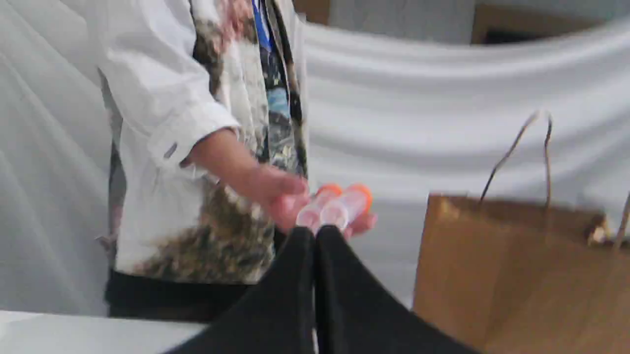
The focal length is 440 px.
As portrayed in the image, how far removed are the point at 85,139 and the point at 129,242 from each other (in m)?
0.443

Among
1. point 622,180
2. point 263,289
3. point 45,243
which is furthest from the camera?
point 622,180

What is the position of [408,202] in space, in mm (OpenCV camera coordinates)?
(256, 134, 1150)

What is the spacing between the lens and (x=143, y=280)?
2.164 ft

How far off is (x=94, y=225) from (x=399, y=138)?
0.745m

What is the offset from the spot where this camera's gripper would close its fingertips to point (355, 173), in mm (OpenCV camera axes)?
(113, 28, 1004)

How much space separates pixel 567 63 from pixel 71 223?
49.86 inches

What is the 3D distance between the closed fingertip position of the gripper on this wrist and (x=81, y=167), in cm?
100.3

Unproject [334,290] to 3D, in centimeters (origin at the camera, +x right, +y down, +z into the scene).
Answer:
(0.5, 2.6, 8.4)

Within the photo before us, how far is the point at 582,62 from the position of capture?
1.163 meters

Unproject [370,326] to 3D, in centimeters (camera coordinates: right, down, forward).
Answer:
(0.9, 2.7, 7.0)

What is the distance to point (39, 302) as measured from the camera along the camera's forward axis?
974 millimetres

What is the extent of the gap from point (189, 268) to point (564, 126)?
102.8cm

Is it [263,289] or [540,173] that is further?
[540,173]

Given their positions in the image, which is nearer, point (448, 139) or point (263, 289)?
point (263, 289)

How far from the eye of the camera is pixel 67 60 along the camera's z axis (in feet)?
3.215

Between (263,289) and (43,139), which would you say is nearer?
(263,289)

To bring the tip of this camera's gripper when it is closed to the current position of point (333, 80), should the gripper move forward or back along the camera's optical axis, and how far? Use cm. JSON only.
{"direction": "forward", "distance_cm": 97.4}

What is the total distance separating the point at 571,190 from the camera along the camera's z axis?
3.981ft

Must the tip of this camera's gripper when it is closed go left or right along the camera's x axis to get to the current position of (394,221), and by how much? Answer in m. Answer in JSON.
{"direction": "right", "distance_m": 0.217}

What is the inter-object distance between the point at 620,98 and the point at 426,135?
54.8 cm

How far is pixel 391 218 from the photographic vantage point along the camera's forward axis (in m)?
1.145

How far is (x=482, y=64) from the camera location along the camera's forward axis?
1125mm

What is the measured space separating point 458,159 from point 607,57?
1.582ft

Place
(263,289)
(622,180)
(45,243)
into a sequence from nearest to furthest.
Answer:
(263,289), (45,243), (622,180)

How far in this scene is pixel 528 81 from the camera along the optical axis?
1.155 meters

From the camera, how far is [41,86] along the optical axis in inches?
38.39
